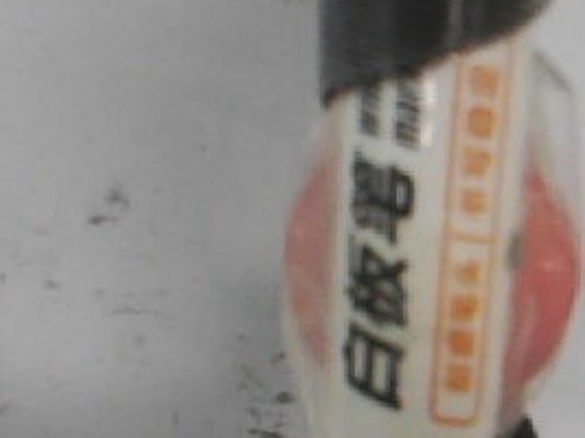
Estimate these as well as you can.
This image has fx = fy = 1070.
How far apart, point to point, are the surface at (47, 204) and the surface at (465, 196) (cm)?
Roughly 8.8cm
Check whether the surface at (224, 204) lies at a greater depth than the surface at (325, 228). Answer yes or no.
Yes
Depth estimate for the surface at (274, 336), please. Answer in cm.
Roughly 16.6cm
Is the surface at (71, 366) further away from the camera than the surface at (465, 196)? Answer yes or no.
Yes
